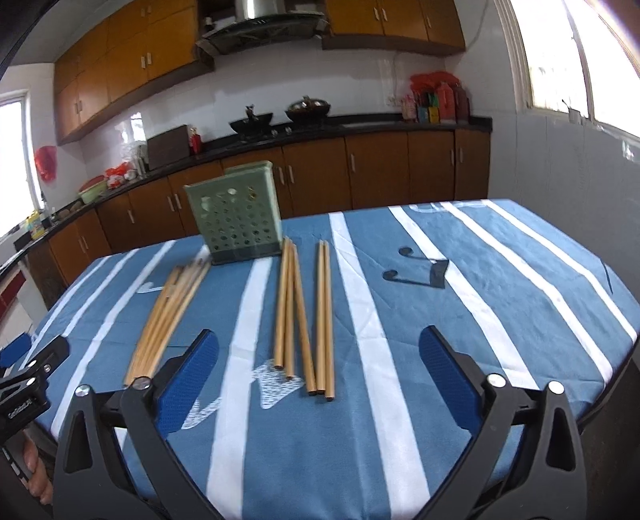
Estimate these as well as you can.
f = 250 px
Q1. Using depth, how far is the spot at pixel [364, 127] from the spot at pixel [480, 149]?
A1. 94.6 cm

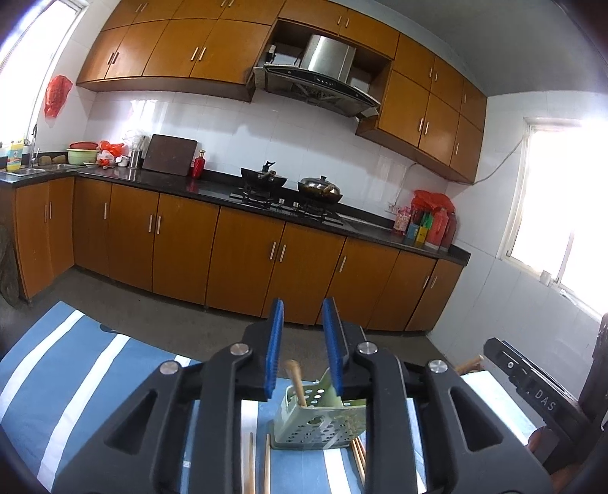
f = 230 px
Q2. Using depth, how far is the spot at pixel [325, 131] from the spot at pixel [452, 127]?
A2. 112.2 cm

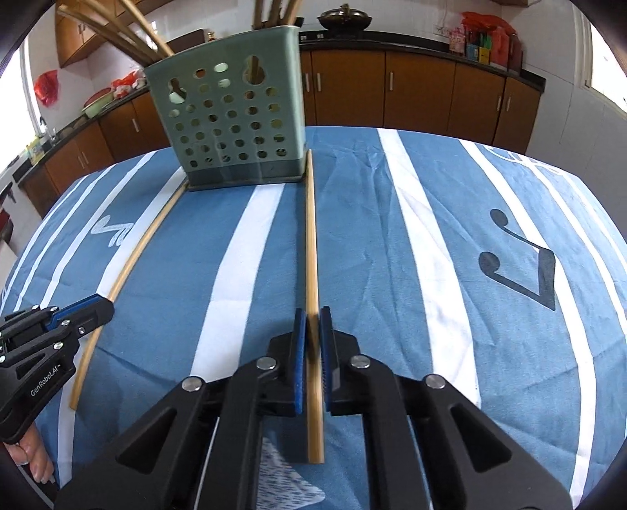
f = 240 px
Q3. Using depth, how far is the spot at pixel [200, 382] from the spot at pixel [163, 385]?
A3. 7.5 cm

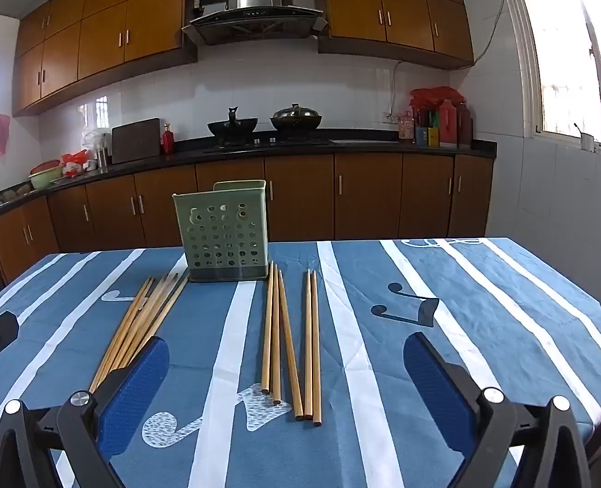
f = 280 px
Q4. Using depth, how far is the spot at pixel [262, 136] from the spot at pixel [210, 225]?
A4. 156.7 cm

